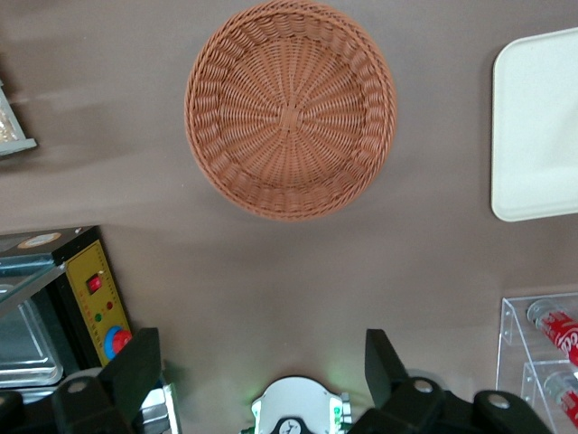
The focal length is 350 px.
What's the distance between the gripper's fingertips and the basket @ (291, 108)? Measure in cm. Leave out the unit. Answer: 41.8
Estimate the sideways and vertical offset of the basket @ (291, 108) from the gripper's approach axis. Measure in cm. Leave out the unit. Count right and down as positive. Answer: 1.4, -15.8
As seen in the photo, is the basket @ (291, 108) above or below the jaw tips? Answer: above
